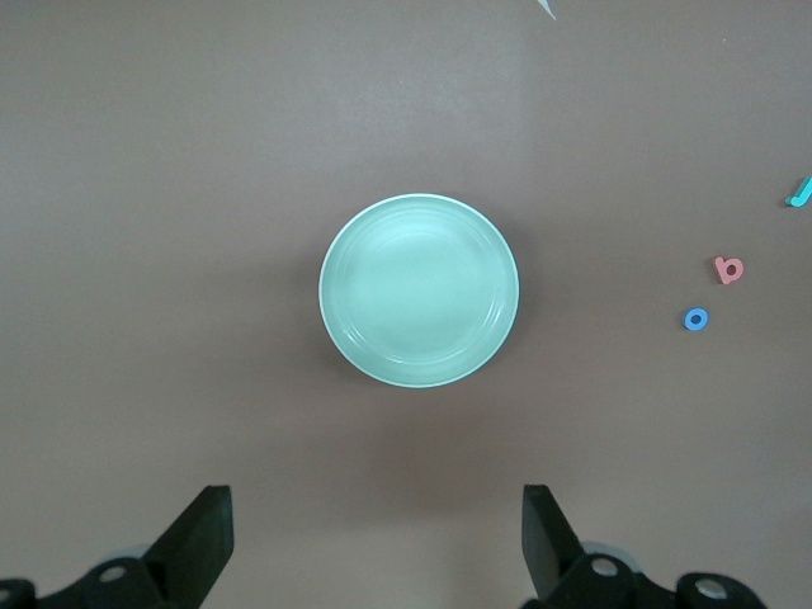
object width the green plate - 20 cm.
